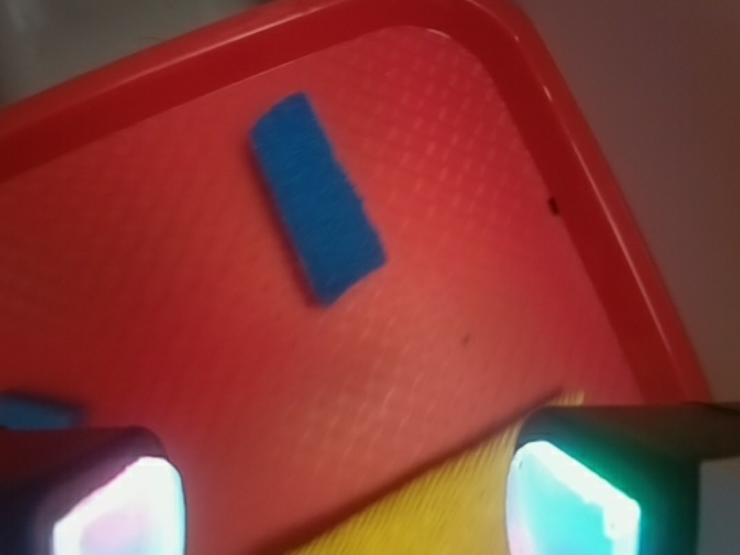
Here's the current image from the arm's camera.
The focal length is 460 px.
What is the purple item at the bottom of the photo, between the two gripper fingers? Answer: It is yellow, not purple.
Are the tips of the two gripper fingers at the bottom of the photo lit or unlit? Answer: Both of the fingertips are brightly lit.
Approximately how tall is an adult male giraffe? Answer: About 5 to 5.5 metres
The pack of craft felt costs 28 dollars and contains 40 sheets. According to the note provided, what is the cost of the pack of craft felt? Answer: The pack of craft felt costs 28 dollars.
how about point (451, 512), is it farther than 40 cm from the camera Answer: no
Between point (86, 401) and point (520, 103), what's the distance? Answer: The distance from point (86, 401) to point (520, 103) is 21.1 cm.
In this picture, how far from the camera is the dark blue rectangle @ (319, 199)? Answer: The estimated depth of the dark blue rectangle @ (319, 199) from the camera is 17.6 cm.
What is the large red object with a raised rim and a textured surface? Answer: A plastic tray
The dark blue rectangle @ (319, 199) is how far from point (451, 512)? Answer: The straight-line distance between point (451, 512) and the dark blue rectangle @ (319, 199) is 12.8 cm.
